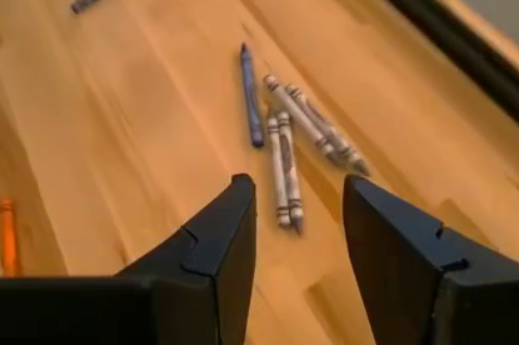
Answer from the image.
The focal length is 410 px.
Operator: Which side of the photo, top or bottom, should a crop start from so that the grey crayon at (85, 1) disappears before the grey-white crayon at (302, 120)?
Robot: Top.
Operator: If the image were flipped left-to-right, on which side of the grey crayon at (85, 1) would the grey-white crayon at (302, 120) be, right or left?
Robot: Left.
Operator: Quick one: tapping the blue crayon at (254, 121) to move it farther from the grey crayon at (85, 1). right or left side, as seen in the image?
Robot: Left.
